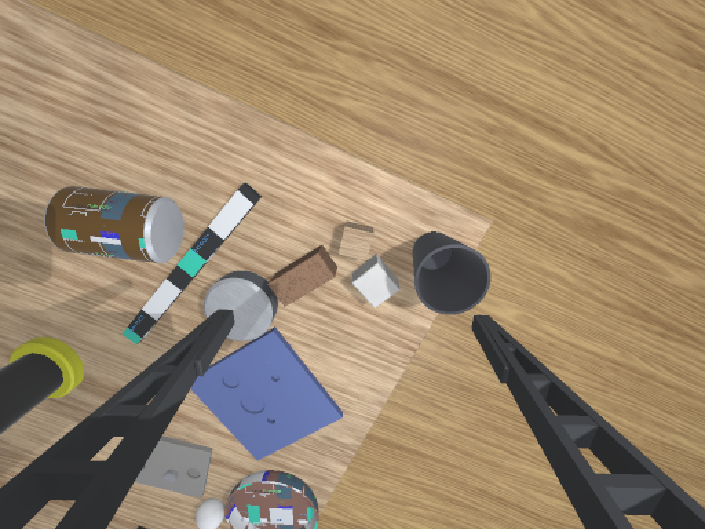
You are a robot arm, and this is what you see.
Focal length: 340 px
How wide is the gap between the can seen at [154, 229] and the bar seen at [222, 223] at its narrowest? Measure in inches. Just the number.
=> 0.4
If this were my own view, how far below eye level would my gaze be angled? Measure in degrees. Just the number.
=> 72
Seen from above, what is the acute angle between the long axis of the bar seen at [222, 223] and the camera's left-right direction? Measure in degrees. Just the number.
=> 47
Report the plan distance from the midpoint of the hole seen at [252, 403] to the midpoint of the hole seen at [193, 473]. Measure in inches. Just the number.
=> 6.9
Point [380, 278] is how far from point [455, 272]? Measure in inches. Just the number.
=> 3.3
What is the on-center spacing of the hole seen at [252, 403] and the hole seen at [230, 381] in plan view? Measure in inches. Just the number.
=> 1.8
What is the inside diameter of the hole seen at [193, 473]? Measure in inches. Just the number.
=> 0.9
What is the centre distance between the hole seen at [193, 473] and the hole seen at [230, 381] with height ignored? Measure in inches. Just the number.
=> 7.6
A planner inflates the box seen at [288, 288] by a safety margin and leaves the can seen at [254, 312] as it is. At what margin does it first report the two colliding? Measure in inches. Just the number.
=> 0.5
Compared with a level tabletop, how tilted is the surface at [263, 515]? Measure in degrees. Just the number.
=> 0
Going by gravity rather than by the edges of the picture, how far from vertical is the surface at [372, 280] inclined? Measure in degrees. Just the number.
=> 89
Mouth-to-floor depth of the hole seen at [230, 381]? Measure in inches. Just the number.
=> 0.2
